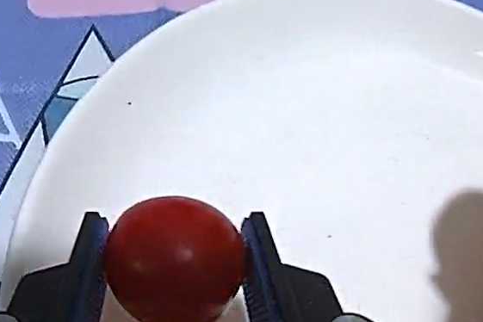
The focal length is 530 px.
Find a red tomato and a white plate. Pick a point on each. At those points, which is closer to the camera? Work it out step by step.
Red tomato: at (175, 264), depth ~ 10.2 cm
White plate: at (354, 92), depth ~ 19.5 cm
Depths: 10.2 < 19.5
Closer to the camera: red tomato
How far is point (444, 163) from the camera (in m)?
0.18
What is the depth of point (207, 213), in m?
0.11
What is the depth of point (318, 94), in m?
0.19
